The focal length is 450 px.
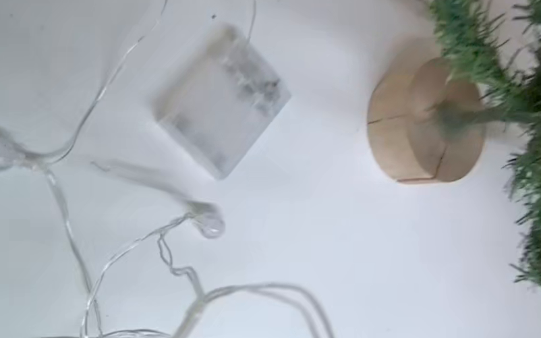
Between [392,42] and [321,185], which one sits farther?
[392,42]

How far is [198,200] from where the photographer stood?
1.028ft

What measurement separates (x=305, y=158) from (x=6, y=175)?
0.603 ft

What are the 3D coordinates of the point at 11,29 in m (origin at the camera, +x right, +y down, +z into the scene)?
(-0.134, -0.068, 0.279)

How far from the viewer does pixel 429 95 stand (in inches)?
13.43

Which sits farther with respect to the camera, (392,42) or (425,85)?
(392,42)

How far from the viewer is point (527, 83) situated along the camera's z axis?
254 mm

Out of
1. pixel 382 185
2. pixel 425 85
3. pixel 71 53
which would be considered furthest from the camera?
pixel 382 185

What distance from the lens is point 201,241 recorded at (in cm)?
31.3

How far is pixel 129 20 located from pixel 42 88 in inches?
2.47

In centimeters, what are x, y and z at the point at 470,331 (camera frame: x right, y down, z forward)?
(20.2, 15.4, 41.7)

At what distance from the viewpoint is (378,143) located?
365mm

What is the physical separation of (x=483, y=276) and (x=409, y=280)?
0.338 ft

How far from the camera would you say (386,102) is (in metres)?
0.357

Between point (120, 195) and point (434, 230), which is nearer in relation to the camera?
point (120, 195)

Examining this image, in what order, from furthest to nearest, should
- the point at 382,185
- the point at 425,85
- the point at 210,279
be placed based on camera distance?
1. the point at 382,185
2. the point at 425,85
3. the point at 210,279

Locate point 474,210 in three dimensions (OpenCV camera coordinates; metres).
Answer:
(0.208, 0.039, 0.428)

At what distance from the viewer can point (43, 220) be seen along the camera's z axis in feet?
0.910

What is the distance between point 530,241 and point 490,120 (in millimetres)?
90

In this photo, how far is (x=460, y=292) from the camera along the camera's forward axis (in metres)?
0.412

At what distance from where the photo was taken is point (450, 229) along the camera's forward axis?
1.349 feet

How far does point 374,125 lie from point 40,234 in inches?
9.43

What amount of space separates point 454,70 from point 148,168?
193mm
